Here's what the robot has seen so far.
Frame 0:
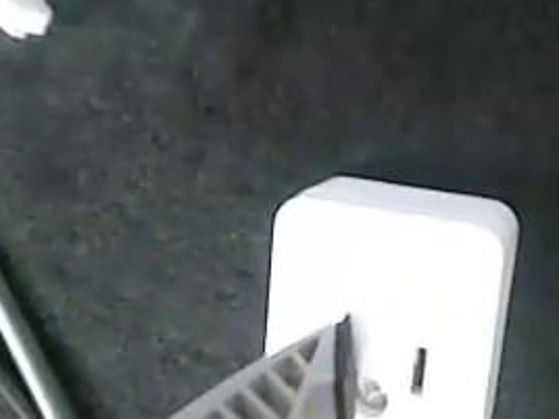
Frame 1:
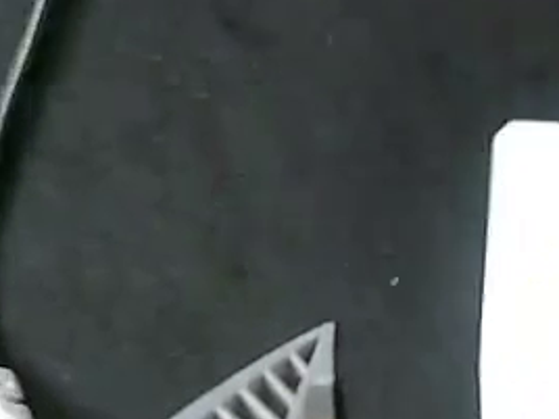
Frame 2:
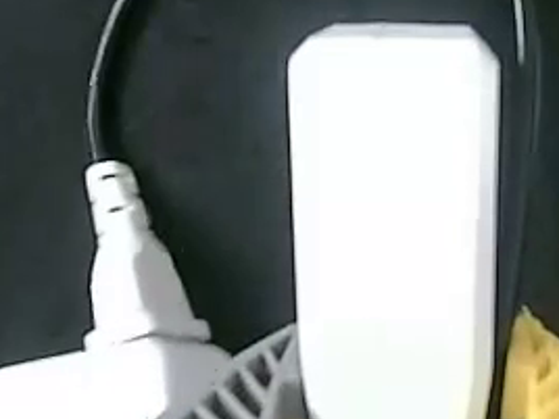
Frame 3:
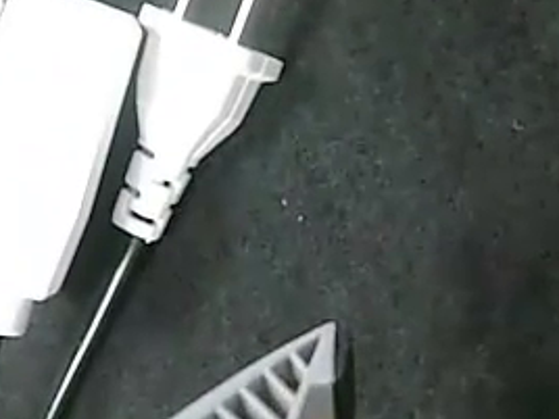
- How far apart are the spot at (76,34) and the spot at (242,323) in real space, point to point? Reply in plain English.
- It's about 5.7 centimeters.
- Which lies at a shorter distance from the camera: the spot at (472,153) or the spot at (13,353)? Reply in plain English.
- It's the spot at (472,153).
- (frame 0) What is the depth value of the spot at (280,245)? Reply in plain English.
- Roughly 13.3 centimeters from the viewpoint.
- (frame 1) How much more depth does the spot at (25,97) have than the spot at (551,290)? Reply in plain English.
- Roughly 4.7 centimeters farther from the camera.
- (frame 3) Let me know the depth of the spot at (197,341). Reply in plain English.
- About 17.2 centimeters from the camera.
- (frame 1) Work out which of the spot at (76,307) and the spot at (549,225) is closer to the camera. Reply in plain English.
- The spot at (549,225) is closest.
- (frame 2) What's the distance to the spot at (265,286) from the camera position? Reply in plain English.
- Around 19.3 centimeters.
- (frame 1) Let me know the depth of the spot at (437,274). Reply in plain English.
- 15.7 centimeters or so.
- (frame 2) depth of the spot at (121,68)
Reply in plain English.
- Approximately 20.0 centimeters.
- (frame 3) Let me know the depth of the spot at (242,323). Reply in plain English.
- Looks like 16.7 centimeters.
